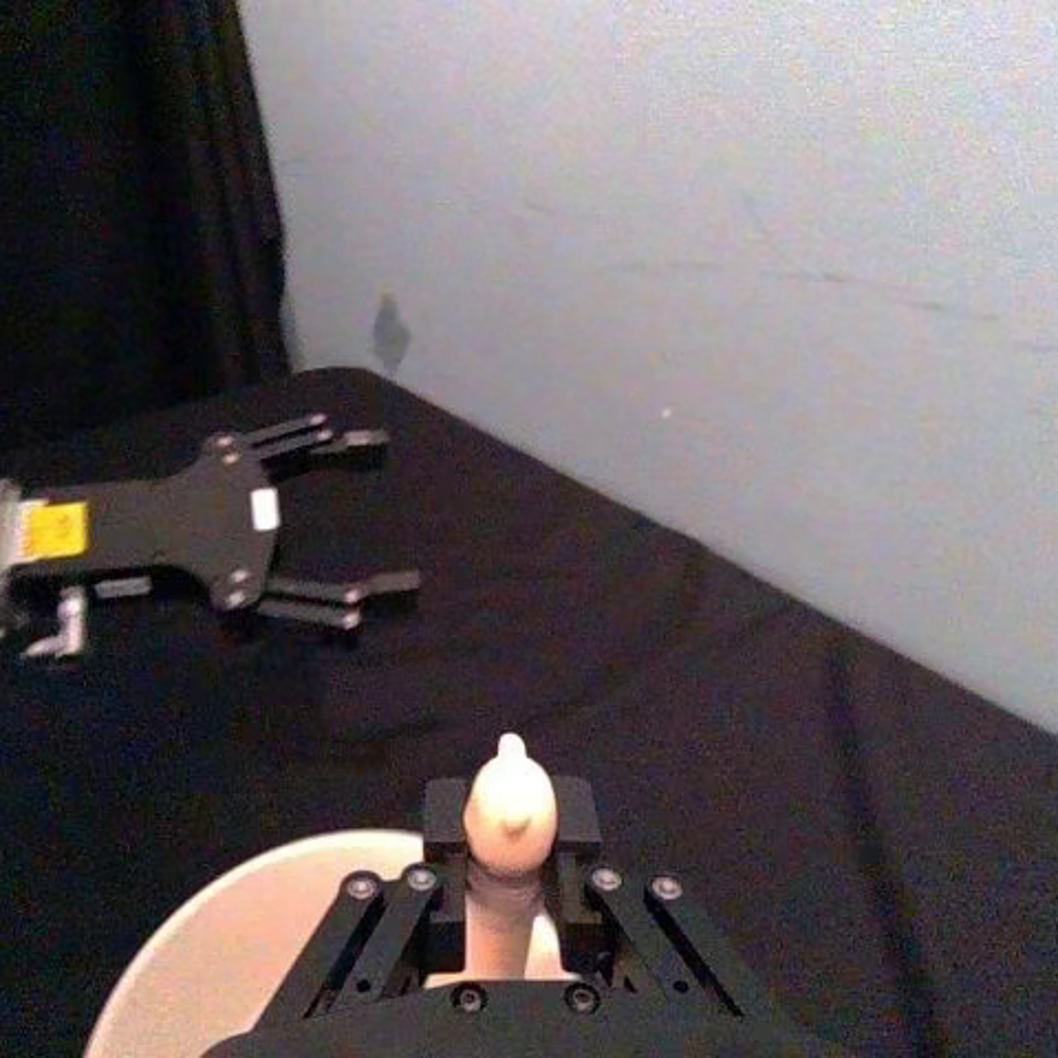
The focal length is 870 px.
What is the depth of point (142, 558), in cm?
31.9
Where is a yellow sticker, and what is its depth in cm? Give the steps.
Location: (58, 530)
Endpoints: (23, 534), (87, 529)
Size in pixels = √((87 - 23)² + (534 - 529)²) = 64 px
Physical size ≈ 2.2 cm
Depth = focal length · physical size / size in pixels = 870 · 2.2 / 64 = 29.9 cm
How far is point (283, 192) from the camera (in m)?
0.875
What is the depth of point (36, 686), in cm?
46.0
